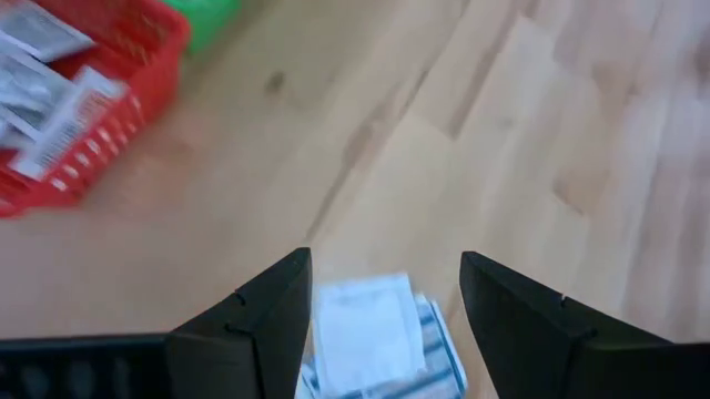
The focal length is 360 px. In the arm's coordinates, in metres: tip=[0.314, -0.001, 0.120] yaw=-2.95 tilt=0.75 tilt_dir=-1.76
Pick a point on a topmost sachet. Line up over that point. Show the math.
Topmost sachet: at (366, 331)
Where the gripper would land: (305, 302)
Offset right in the picture ≈ 0.040 m
Offset up in the picture ≈ -0.018 m
Picture right, in the arm's axes = (cos(yaw), sin(yaw)) = (cos(-2.95), sin(-2.95)) = (-0.982, -0.190)
Picture up, in the arm's axes = (-sin(yaw), cos(yaw)) = (0.190, -0.982)
Move = offset right * picture right + offset up * picture up = 0.040 * (-0.982, -0.190) + (-0.018) * (0.190, -0.982) = (-0.043, 0.010) m
Goal = tip + move = (0.314, -0.001) + (-0.043, 0.010) = (0.271, 0.009) m
Length of the move = sqrt((-0.043)^2 + 0.010^2) = 0.044 m
Lined up before moving (within 0.02 m)? 0.044 >= 0.02, so no
